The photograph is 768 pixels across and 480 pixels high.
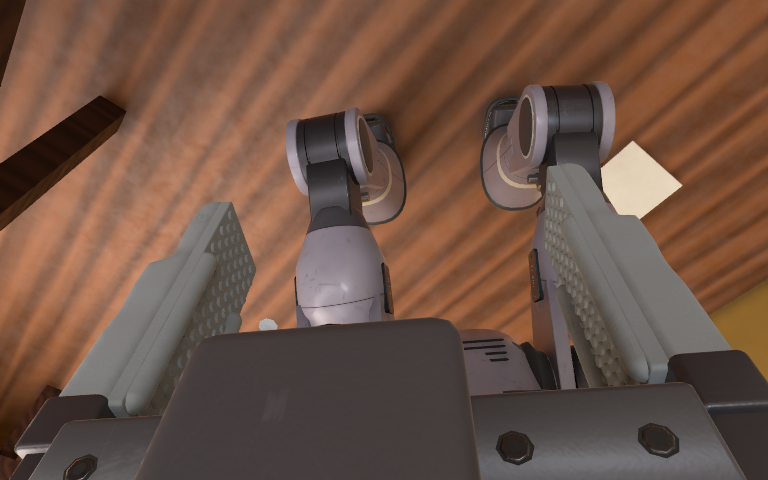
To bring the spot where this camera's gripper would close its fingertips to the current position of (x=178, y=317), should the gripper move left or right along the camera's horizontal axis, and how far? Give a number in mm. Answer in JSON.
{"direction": "left", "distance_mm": 49}

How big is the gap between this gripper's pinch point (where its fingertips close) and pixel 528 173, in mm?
693

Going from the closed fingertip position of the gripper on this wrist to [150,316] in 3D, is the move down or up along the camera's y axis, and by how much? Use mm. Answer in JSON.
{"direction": "down", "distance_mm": 23}

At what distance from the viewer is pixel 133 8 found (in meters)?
0.97

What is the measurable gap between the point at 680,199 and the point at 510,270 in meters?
0.43

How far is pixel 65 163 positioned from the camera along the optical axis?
0.90 metres

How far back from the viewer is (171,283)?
12.2 centimetres

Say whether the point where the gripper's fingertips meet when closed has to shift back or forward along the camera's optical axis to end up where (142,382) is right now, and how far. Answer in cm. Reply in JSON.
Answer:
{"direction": "back", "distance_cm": 6.0}

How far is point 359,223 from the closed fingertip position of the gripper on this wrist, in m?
0.49

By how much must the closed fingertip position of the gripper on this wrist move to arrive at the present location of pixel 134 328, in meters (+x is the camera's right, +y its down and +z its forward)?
(-0.057, 0.025, -0.048)

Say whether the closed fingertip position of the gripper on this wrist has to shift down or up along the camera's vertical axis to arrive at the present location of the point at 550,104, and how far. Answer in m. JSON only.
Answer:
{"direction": "up", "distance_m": 0.166}

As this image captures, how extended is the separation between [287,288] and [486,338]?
87.0 centimetres

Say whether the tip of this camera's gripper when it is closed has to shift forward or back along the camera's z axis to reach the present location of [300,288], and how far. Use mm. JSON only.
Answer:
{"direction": "forward", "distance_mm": 461}

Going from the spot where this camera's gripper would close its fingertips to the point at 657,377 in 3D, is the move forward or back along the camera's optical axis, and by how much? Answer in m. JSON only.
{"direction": "back", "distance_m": 0.073}

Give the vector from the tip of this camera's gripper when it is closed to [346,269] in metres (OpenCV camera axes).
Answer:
(-0.047, 0.041, 0.442)

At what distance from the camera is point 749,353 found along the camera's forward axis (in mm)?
1237

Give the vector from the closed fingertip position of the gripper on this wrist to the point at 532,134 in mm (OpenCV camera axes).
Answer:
(190, -131, 488)

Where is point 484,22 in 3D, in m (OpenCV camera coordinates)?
(0.193, -0.418, 0.962)

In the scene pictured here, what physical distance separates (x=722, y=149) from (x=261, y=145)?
1.02 metres

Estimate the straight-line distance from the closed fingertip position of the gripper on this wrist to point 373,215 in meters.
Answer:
0.83
